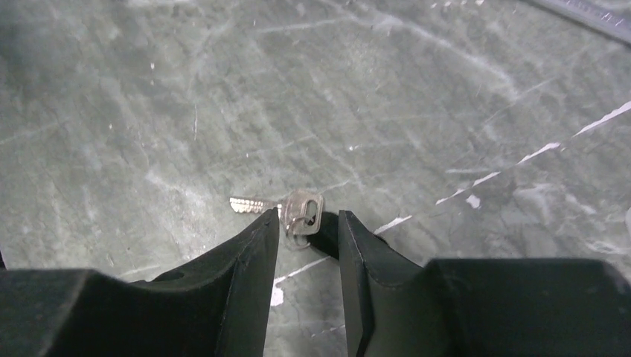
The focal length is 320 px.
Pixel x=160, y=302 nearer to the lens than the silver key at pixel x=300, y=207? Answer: Yes
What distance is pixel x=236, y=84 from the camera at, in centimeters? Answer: I'd estimate 19.6 centimeters.
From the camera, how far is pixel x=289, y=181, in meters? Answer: Roughly 0.186 meters.
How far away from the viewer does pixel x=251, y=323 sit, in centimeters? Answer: Its depth is about 8.8 centimeters.
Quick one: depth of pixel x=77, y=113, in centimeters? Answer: Looks like 19.3 centimeters.
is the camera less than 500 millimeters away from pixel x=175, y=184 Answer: Yes
